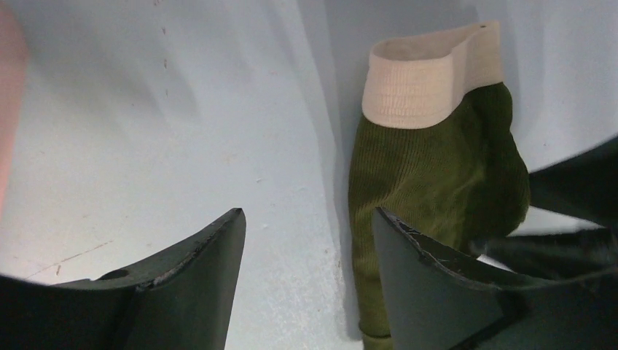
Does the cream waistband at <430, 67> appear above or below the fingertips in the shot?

Above

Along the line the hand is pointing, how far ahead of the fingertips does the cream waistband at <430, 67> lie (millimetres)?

66 millimetres

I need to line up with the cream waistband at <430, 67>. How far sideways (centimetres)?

6.4 centimetres right

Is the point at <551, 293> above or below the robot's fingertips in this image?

Below

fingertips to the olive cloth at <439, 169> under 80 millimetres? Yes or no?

No

